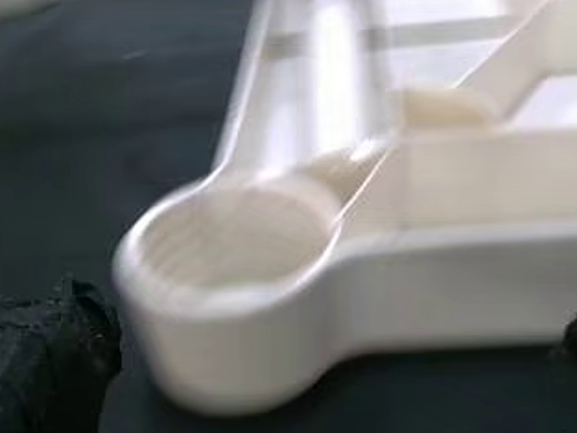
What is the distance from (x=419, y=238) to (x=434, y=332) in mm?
29

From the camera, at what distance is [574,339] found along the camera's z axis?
10.9 cm

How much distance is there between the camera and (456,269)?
0.643 feet

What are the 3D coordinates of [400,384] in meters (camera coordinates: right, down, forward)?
(0.032, 0.048, 0.212)

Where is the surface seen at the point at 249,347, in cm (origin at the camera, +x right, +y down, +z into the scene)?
(-1.0, 3.4, 19.3)

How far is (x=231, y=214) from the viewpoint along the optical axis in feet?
0.728

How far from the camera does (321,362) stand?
0.673ft

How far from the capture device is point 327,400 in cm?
21.0

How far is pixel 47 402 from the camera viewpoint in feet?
0.260

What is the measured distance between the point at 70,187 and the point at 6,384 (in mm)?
295

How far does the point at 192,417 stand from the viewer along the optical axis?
0.211 meters

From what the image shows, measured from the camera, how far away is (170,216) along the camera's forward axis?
0.717ft

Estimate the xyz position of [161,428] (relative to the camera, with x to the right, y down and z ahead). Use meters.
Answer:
(-0.035, 0.059, 0.209)

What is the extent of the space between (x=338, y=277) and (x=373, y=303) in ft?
0.045

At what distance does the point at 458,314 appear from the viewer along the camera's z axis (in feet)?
0.665
